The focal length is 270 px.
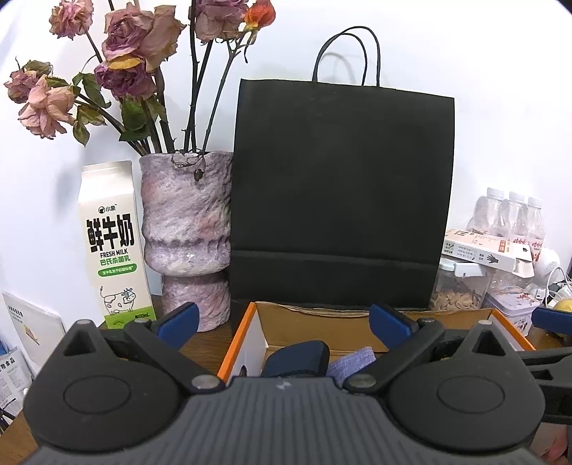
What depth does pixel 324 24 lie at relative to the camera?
1.031ft

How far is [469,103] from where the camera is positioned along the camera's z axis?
12.86 inches

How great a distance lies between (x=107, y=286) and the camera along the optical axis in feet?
0.891

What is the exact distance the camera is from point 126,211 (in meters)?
0.269

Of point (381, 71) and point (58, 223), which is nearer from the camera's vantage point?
point (381, 71)

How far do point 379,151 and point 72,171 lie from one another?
560 mm

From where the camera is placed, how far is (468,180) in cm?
36.5

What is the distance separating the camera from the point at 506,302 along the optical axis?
0.974 ft

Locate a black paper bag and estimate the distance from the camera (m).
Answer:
[340, 193], 0.281 m

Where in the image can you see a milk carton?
(112, 243)

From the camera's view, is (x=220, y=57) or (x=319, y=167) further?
(x=220, y=57)

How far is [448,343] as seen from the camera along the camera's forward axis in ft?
0.258

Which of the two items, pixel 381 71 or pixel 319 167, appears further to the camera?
pixel 381 71

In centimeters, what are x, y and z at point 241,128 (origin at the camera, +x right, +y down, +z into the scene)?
(-4.7, -11.9, 27.1)

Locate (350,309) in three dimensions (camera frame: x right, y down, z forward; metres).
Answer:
(0.080, 0.086, 0.307)

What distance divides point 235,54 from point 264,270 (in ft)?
0.779

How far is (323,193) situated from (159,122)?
0.726 ft

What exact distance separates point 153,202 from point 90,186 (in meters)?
0.084

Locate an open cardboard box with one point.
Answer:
(247, 336)

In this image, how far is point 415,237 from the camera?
281 mm
